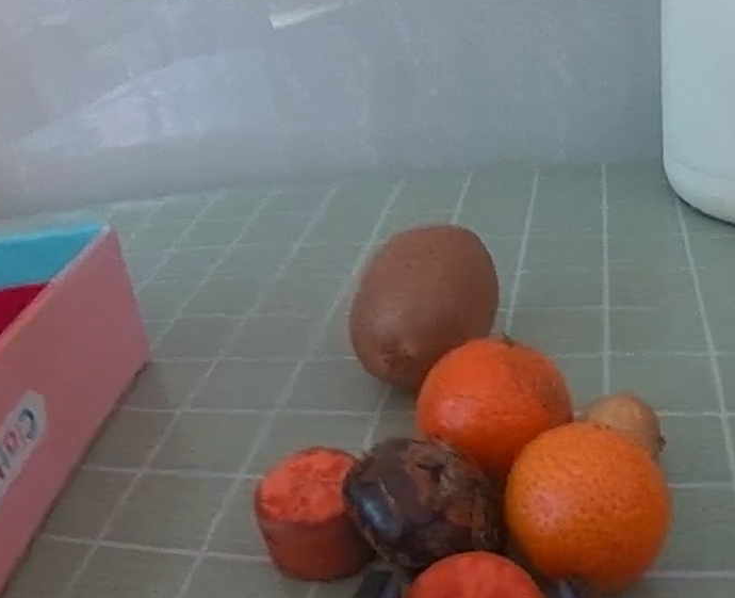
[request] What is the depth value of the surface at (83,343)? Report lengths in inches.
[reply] 10.2 inches
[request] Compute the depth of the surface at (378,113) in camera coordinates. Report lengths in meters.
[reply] 0.475 meters
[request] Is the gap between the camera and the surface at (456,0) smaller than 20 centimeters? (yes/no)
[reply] no
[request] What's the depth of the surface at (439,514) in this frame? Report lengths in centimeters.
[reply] 16.1 centimeters
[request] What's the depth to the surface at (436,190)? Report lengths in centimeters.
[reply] 41.6 centimeters
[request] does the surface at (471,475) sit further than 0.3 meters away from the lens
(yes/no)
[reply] no
